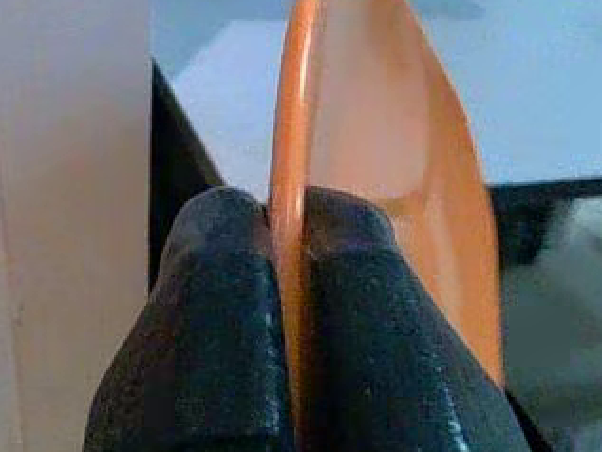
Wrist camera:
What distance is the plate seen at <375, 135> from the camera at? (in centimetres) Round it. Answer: 19cm
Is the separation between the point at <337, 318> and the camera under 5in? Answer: yes
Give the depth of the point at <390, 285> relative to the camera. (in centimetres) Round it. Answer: 7cm
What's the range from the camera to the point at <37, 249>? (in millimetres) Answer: 462mm
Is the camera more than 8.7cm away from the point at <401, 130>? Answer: yes
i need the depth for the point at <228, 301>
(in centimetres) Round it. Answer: 7cm
